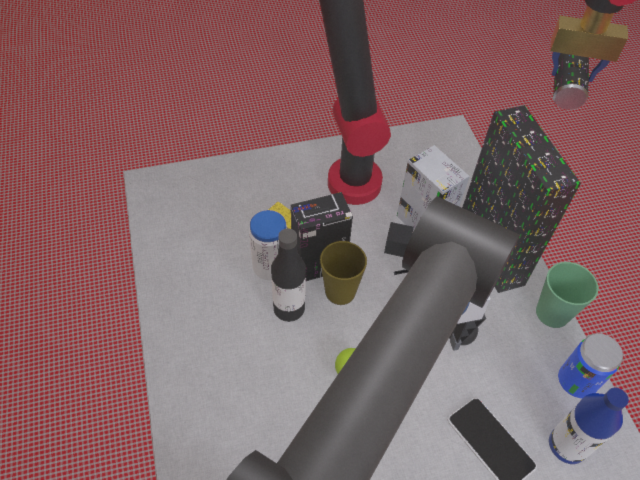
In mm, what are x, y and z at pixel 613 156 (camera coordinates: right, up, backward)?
(1270, 361, -2771)

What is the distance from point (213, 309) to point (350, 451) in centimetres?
68.8

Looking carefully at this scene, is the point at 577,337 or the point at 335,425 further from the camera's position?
the point at 577,337

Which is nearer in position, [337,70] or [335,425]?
[335,425]

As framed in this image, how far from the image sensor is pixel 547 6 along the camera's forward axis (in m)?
3.405

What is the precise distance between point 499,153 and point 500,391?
1.370ft

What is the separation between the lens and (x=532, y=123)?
42.68 inches

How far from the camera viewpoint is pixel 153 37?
3.158 metres

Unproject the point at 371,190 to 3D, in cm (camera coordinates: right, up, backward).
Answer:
(10.8, 10.4, -134.5)

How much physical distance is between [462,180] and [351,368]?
0.648 metres

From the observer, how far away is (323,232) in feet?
3.724

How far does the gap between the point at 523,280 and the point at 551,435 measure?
0.298 meters

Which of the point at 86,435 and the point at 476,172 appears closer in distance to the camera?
the point at 476,172

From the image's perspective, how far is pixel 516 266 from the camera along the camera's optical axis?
117.6 centimetres

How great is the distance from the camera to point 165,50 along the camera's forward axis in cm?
310.2

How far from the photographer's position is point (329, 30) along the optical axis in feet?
3.394

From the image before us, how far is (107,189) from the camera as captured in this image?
8.470 ft
